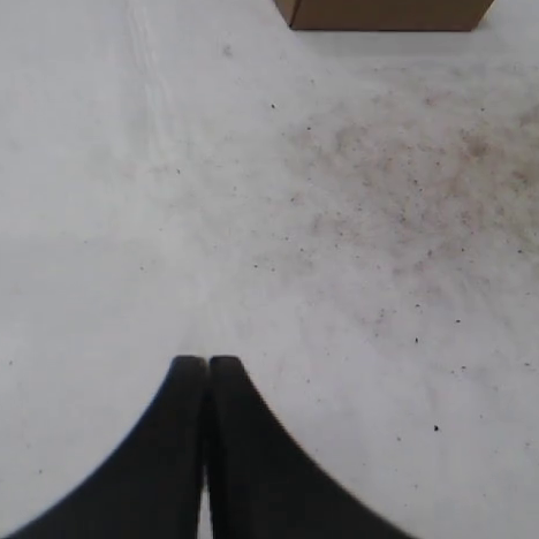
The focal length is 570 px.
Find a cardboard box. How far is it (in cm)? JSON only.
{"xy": [311, 8], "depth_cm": 37.6}
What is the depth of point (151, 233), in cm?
25.3
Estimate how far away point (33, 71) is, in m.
0.311
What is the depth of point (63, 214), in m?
0.251
